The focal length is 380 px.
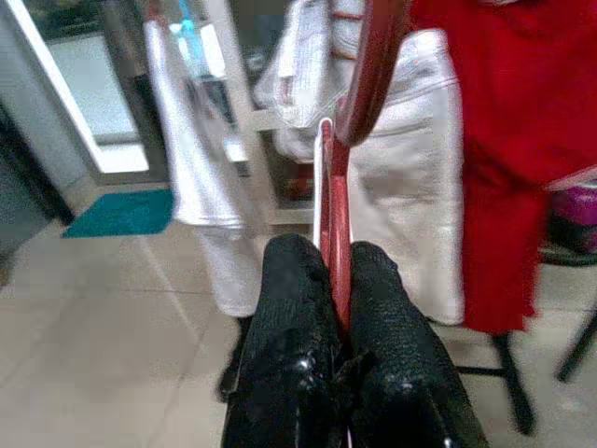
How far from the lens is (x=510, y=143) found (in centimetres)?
43.7

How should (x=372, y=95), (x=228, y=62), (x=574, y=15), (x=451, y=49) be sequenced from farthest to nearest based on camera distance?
(x=228, y=62), (x=451, y=49), (x=574, y=15), (x=372, y=95)

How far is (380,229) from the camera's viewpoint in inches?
24.44

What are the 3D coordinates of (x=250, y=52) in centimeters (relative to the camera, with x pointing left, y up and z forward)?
(12.9, 45.6, 103.6)

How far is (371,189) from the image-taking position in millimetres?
560

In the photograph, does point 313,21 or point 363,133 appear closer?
point 363,133

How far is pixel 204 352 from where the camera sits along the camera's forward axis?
0.98 m

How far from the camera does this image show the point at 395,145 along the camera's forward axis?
0.47m

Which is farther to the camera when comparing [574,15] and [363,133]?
[574,15]

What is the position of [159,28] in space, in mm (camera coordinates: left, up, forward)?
(164, 224, 443)

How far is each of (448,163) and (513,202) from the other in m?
0.12

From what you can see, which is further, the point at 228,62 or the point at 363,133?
the point at 228,62

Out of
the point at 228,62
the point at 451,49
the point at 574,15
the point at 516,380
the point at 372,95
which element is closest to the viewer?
the point at 372,95

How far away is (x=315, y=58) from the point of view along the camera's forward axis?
19.98 inches

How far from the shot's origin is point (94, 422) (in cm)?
87.6

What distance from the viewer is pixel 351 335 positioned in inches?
2.56

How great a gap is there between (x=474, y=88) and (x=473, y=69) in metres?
0.02

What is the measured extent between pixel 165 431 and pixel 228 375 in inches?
6.92

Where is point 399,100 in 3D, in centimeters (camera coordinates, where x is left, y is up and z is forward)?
(-12.1, 13.8, 44.0)

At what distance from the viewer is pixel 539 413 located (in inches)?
28.91

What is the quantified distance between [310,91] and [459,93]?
0.620 feet

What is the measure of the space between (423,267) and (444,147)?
0.20m

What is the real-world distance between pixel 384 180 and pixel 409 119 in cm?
10.3
